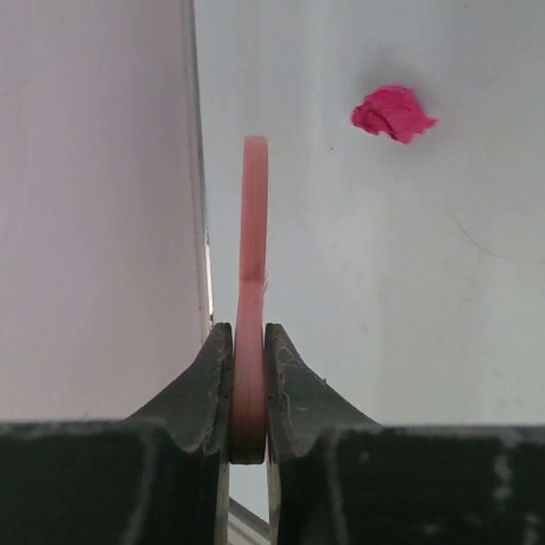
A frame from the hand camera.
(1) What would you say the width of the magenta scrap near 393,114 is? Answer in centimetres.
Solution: about 3 centimetres
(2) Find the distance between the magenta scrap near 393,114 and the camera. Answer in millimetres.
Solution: about 282 millimetres
